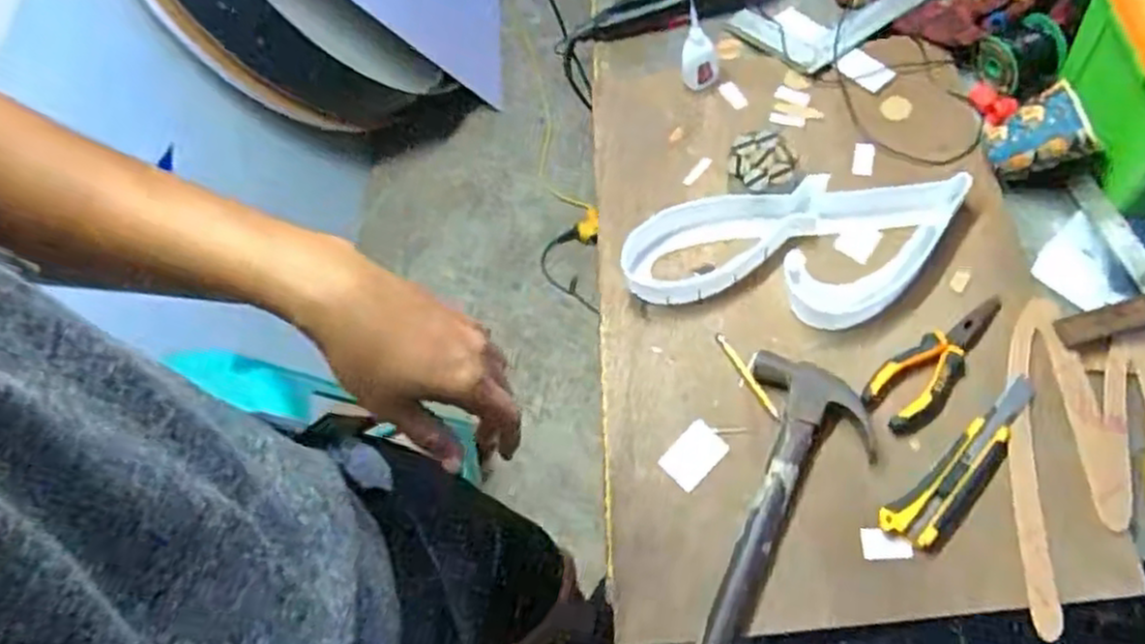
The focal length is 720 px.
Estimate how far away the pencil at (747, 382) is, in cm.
67.2
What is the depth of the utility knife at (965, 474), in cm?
60.4
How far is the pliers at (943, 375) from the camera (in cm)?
65.4
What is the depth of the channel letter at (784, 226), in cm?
70.2
